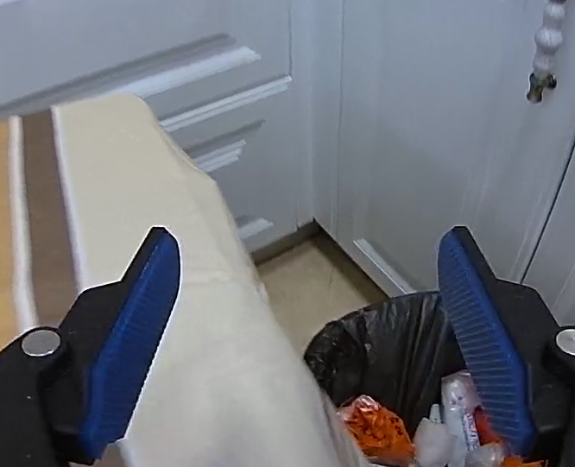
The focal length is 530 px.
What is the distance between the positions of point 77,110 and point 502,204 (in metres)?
0.423

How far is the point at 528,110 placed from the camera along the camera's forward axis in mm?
440

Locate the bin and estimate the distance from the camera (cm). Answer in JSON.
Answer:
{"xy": [362, 331], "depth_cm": 52.5}

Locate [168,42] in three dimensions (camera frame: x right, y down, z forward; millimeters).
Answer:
(-143, -220, 589)

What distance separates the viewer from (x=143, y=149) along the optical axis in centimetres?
36.0

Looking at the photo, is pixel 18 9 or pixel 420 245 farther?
pixel 420 245

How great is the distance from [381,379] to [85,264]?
34.4 centimetres

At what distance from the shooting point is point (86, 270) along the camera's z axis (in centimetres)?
28.4

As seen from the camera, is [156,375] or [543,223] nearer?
[156,375]

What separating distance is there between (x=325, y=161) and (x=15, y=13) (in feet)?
1.692

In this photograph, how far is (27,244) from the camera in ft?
0.972

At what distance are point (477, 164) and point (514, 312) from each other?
19.11 inches

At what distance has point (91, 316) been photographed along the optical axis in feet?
0.299

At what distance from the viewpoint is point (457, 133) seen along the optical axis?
0.543m

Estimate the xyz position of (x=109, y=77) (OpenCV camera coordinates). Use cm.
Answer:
(-20.9, -17.3, 57.6)

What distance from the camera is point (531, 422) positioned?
0.068 m

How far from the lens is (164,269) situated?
0.114 metres

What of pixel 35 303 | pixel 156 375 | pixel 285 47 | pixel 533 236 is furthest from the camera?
pixel 285 47
